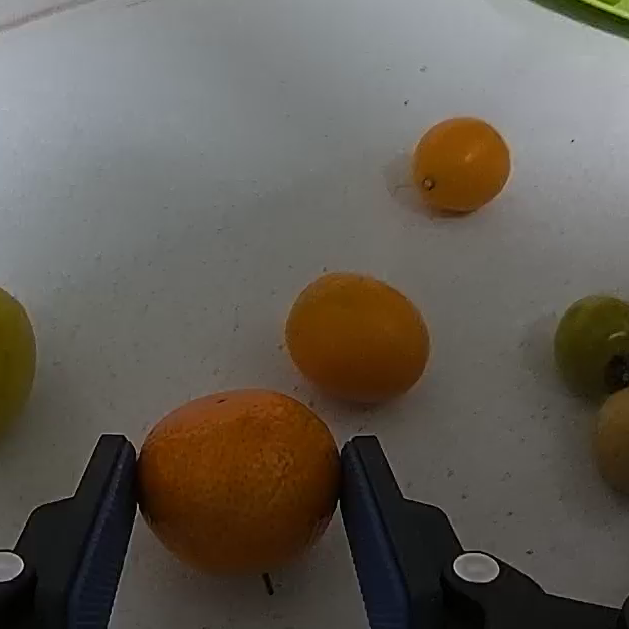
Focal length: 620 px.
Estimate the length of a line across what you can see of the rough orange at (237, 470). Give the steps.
Physical size ≈ 3.6 cm
Opposite edges: (234, 389), (243, 575)
Size in the image = √((243 - 234)² + (575 - 389)²) = 186 px
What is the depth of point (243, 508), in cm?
10.2
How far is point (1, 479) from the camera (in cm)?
14.6
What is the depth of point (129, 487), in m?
0.11
